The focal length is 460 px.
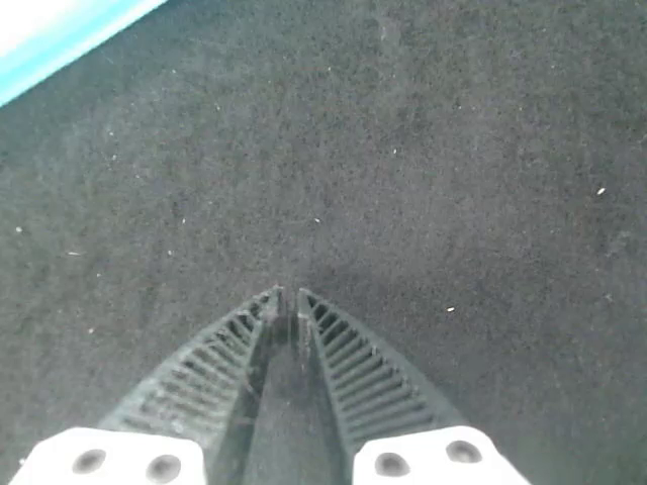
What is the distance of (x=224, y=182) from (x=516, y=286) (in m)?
0.102

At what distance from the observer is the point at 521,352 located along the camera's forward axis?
0.148 metres

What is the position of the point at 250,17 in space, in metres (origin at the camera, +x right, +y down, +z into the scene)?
(-0.023, -0.076, 0.160)

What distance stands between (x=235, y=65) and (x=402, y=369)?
116 mm

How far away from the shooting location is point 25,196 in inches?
6.22

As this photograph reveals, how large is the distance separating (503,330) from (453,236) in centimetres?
3.4

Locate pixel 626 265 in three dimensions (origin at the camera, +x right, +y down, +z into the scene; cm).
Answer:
(10.0, 0.9, 14.9)

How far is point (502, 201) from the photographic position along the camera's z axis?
0.497 ft

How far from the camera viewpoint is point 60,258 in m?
0.156

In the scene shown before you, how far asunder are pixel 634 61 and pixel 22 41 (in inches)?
8.15

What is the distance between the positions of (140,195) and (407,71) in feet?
0.330

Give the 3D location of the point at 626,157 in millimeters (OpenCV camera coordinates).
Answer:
(102, -27, 151)

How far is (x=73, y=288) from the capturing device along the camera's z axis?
156 millimetres

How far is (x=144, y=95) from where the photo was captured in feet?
0.521

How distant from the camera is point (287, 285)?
15.3 centimetres

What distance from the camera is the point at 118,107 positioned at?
0.521 ft

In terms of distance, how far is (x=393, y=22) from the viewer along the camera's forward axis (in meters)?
0.158

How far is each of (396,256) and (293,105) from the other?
2.45 inches
